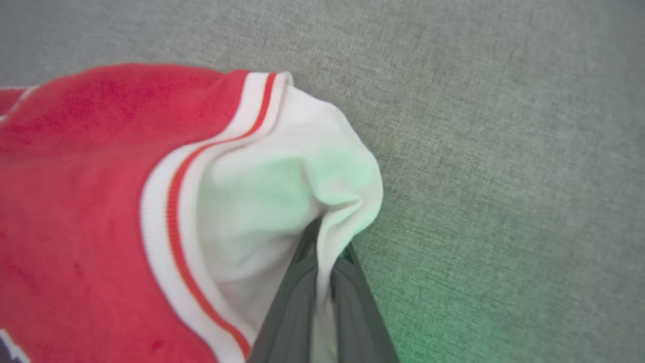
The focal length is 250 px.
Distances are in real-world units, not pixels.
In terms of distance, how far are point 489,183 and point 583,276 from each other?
49 millimetres

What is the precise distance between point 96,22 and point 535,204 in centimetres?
19.2

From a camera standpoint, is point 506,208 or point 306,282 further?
point 506,208

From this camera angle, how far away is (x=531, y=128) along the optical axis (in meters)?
0.093

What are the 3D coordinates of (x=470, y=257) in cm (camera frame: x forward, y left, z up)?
(8.7, -5.3, -2.7)

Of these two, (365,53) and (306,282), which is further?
(365,53)

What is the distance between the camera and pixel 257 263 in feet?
0.281

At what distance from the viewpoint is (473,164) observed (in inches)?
3.59

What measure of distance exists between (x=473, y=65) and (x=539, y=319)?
9.8 centimetres

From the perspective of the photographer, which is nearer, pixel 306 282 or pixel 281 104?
pixel 306 282

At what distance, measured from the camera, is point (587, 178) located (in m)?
0.090

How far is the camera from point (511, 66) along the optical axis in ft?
0.320

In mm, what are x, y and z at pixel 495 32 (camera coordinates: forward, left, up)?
(100, -72, 62)

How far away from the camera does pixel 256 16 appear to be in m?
0.100

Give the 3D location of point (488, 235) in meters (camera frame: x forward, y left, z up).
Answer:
(0.088, -0.060, -0.019)

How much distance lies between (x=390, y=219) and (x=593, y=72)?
10.8 cm

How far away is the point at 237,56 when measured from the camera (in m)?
0.098

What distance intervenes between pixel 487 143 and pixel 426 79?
0.033 metres

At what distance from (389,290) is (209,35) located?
0.119m

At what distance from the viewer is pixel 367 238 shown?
0.088 meters

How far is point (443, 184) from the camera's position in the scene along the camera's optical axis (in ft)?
0.296
